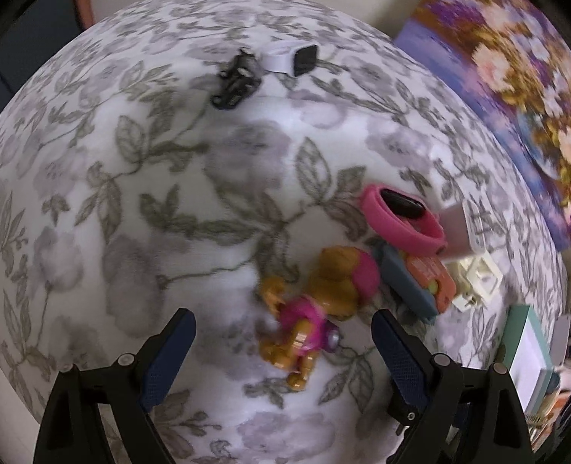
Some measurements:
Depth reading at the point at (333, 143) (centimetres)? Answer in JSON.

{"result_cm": 17.0}

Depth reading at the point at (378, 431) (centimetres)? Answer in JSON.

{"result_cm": 11.8}

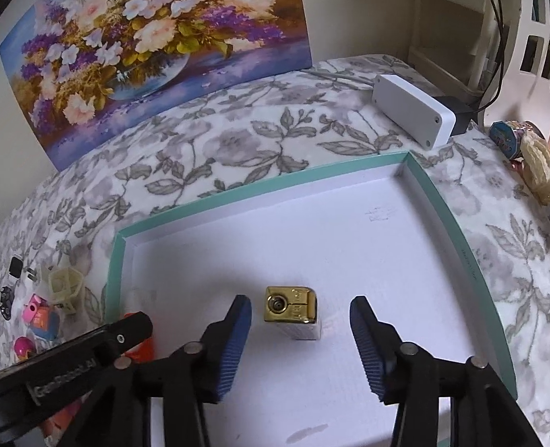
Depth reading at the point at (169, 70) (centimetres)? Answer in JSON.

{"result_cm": 33.3}

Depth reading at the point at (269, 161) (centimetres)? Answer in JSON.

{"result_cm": 25.8}

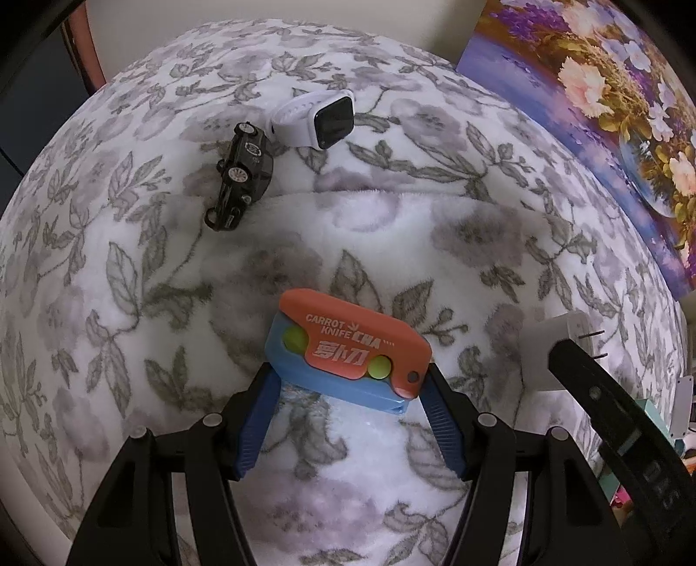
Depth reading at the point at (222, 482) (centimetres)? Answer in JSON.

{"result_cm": 5.0}

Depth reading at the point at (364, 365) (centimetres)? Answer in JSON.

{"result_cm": 10.5}

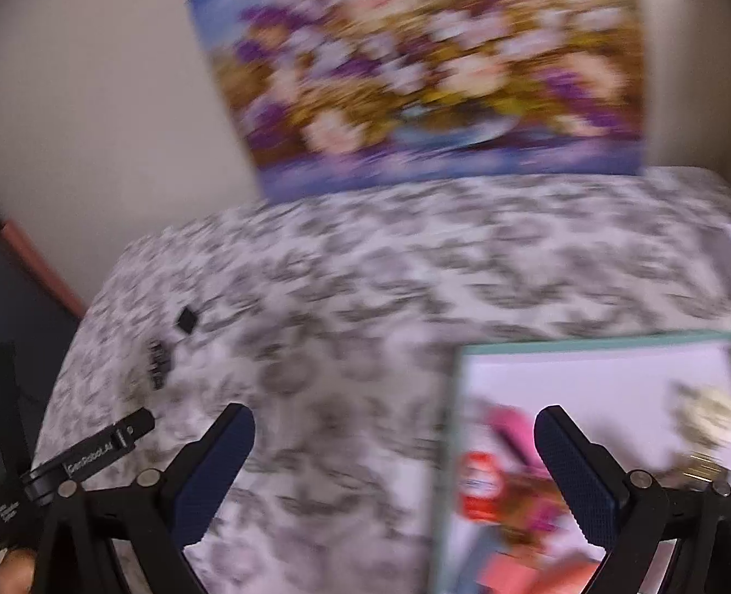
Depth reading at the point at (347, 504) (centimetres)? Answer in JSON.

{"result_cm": 23.3}

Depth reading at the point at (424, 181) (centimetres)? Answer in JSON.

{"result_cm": 45.0}

